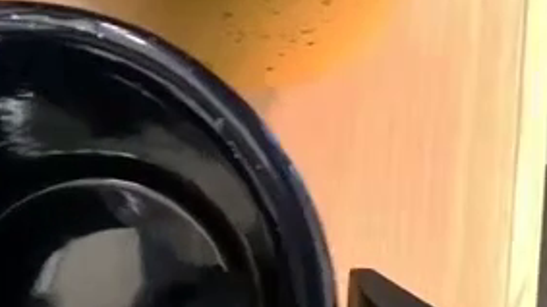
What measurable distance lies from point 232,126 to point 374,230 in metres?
0.096

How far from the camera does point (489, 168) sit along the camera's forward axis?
191 mm

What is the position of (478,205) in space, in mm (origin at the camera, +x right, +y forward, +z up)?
(60, 188, -16)

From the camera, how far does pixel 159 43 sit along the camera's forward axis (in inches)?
3.93

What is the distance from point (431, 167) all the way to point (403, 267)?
3.1cm

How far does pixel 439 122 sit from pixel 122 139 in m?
0.104

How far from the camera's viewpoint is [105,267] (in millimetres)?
140

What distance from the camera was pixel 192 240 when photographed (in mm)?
139

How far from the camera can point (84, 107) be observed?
0.117 meters

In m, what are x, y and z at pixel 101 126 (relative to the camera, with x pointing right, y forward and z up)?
(-0.034, 0.123, 0.005)

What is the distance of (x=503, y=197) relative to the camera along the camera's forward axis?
0.189 metres

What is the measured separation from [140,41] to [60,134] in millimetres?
38

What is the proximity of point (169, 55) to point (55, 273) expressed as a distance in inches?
2.67

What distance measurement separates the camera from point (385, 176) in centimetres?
18.6

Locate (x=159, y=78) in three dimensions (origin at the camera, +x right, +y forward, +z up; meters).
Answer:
(-0.018, 0.099, 0.012)

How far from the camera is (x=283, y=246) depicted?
0.310 feet

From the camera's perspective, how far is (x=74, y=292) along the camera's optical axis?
139mm

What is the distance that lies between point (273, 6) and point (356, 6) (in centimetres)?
2.1
